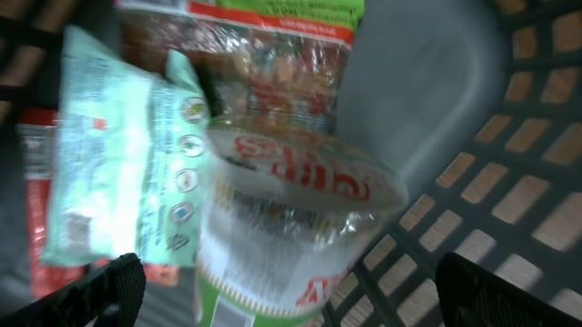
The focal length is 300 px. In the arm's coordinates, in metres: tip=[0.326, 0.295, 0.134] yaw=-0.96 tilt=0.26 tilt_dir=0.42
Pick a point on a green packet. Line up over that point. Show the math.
Green packet: at (128, 189)
Spot straight below the gripper: (284, 209)
Gap right in the image ≈ -0.077 m
Gap up in the image ≈ 0.010 m
Image right, in the arm's axes = (cos(yaw), sin(yaw)) = (cos(-0.96), sin(-0.96)) = (0.574, -0.819)
Image up, in the arm's axes = (-sin(yaw), cos(yaw)) = (0.819, 0.574)
Move = gap right · image right + gap up · image up = -0.077 · (0.574, -0.819) + 0.010 · (0.819, 0.574) = (-0.036, 0.069) m
Target = tip + move = (0.326, 0.295) + (-0.036, 0.069) = (0.290, 0.364) m
Distance to move = √((-0.036)² + 0.069²) = 0.078 m
Lined up already (within 0.02 m)? 0.078 ≥ 0.02, so no
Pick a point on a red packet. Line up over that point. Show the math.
Red packet: at (51, 278)
Spot straight below the gripper: (284, 209)
Gap right in the image ≈ -0.153 m
Gap up in the image ≈ -0.063 m
Image right, in the arm's axes = (cos(yaw), sin(yaw)) = (cos(-0.96), sin(-0.96)) = (0.574, -0.819)
Image up, in the arm's axes = (-sin(yaw), cos(yaw)) = (0.819, 0.574)
Move = gap right · image right + gap up · image up = -0.153 · (0.574, -0.819) + (-0.063) · (0.819, 0.574) = (-0.139, 0.089) m
Target = tip + move = (0.326, 0.295) + (-0.139, 0.089) = (0.187, 0.384) m
Distance to move = √((-0.139)² + 0.089²) = 0.165 m
Lined up already (within 0.02 m)? 0.165 ≥ 0.02, so no
